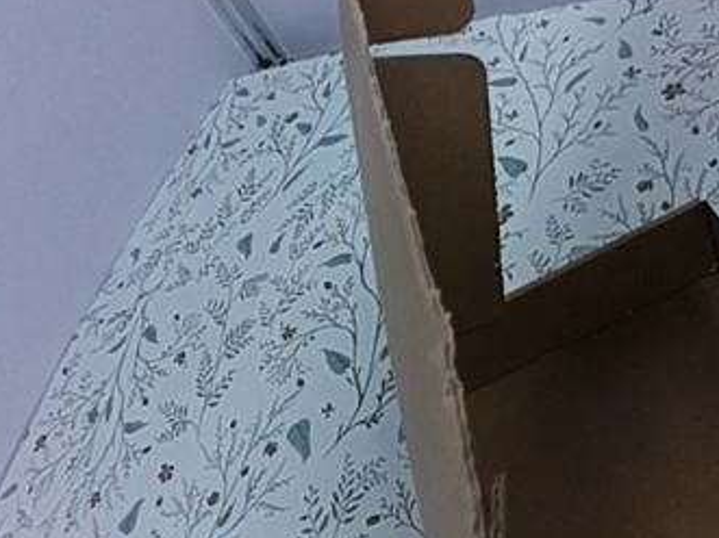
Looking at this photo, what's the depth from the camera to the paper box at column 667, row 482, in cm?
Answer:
Approximately 33.4 centimetres
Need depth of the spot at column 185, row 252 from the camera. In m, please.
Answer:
Approximately 0.710 metres
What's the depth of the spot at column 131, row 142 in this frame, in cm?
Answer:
Approximately 79.6 centimetres
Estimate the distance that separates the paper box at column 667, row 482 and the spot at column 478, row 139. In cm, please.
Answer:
Approximately 19.3 centimetres
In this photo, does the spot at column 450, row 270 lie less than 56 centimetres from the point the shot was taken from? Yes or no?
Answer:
Yes
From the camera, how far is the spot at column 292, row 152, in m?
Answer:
Approximately 0.717 metres
